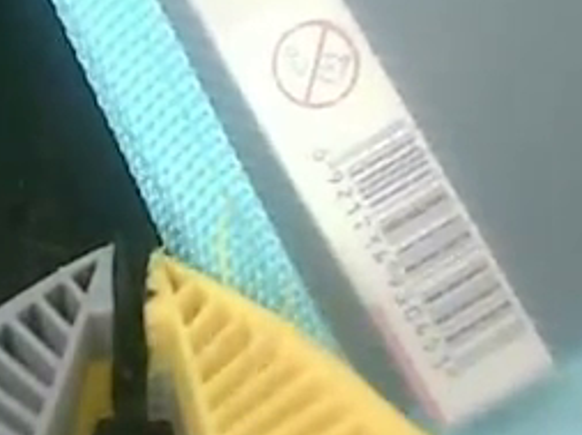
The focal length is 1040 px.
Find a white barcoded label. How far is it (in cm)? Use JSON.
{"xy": [362, 166], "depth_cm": 15.5}
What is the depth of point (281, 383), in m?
0.112
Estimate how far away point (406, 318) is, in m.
0.151
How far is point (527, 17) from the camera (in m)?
0.161
